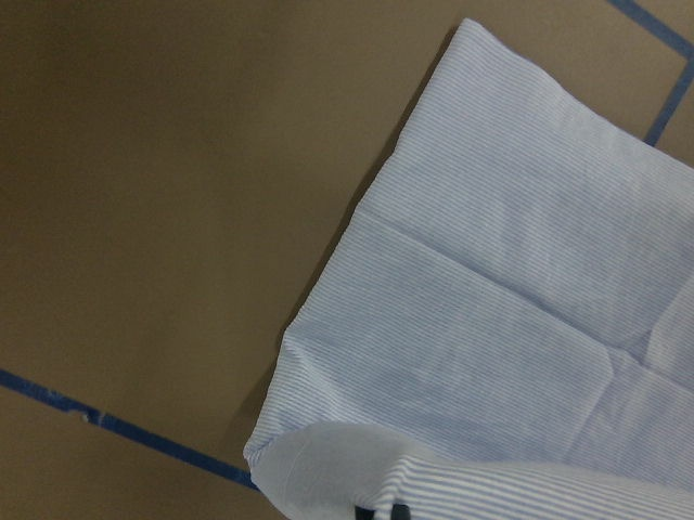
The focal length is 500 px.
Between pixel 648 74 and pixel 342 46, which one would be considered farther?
pixel 648 74

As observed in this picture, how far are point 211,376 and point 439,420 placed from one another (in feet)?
0.49

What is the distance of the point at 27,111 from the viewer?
29.2 cm

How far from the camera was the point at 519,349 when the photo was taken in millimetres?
328

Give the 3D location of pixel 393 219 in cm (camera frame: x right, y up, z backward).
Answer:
(2.8, 2.7, -31.0)

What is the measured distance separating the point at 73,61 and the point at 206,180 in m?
0.10

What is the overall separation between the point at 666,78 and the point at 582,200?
10.2 centimetres

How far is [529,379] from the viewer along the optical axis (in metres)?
0.33

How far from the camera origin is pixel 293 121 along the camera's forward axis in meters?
0.31

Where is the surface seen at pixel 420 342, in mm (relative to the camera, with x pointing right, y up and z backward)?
(46, -51, -321)

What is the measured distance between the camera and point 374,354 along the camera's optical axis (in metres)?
0.32

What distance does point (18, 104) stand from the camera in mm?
292

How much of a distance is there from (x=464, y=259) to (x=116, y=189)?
0.22 meters

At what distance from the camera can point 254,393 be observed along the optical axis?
0.33 meters

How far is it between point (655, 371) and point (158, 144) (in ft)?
1.17

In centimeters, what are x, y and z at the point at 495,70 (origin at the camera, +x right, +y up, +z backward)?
(9.4, 12.3, -32.1)

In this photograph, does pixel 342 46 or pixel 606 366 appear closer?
pixel 342 46

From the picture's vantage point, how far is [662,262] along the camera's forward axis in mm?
338

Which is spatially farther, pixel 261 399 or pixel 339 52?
pixel 261 399

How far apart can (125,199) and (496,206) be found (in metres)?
0.23

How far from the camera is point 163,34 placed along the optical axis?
29.6cm
